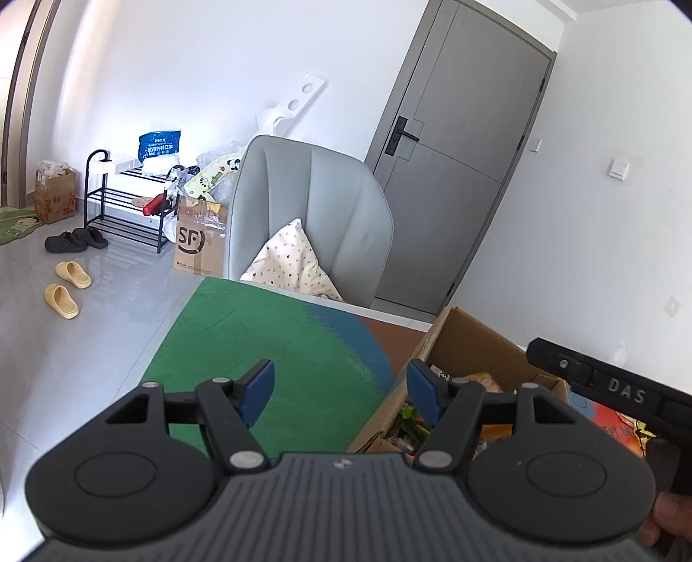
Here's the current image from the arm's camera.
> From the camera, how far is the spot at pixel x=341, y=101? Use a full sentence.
The scene depth at the spot at pixel x=341, y=101 is 1.52 meters.
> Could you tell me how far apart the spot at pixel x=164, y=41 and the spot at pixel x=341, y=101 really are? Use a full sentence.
The spot at pixel x=164, y=41 and the spot at pixel x=341, y=101 are 1.15 meters apart.
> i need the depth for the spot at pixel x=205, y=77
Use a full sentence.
The distance between the lens and the spot at pixel x=205, y=77 is 1.39 meters.
